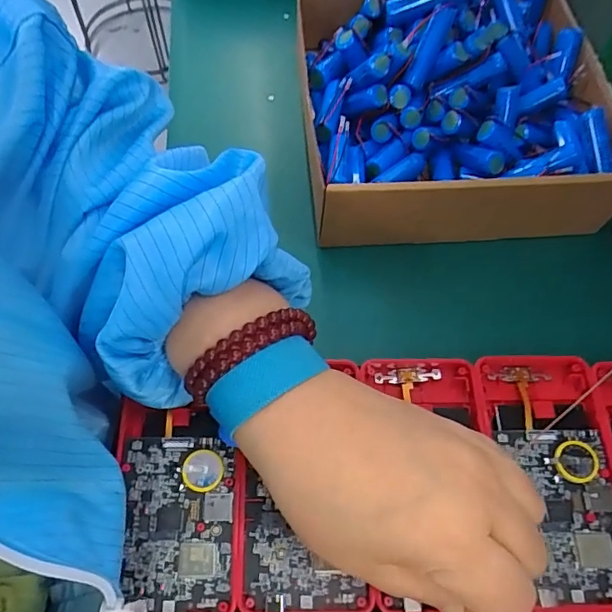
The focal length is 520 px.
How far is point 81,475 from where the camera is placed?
18.4 cm

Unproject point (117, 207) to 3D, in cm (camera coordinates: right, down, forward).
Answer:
(-7.2, -3.7, 19.8)

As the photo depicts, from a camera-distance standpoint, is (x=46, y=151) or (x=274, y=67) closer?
(x=46, y=151)

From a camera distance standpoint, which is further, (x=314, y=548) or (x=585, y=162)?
(x=585, y=162)

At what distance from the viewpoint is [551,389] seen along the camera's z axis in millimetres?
286

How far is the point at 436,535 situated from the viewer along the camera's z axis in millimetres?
171

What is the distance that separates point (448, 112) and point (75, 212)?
24.8 cm

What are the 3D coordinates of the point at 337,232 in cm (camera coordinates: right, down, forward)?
(1.9, -4.5, 33.0)

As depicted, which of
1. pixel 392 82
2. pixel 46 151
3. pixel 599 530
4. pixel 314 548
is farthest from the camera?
pixel 392 82

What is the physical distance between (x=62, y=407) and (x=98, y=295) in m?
0.05

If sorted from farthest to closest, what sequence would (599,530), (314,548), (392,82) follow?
(392,82), (599,530), (314,548)

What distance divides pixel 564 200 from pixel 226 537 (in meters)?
0.27

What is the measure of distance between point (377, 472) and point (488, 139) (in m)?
0.25

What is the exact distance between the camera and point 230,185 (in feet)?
0.66

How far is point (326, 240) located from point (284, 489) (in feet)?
0.60

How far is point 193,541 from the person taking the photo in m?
0.24

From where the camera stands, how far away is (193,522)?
24.0 centimetres

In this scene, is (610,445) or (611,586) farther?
(610,445)

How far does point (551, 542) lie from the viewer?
244 mm

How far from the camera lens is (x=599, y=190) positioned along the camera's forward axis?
0.32 metres

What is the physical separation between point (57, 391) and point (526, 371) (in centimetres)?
23.6

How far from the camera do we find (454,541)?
0.17 m

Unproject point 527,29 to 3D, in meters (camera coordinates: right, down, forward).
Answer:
(0.155, -0.194, 0.387)
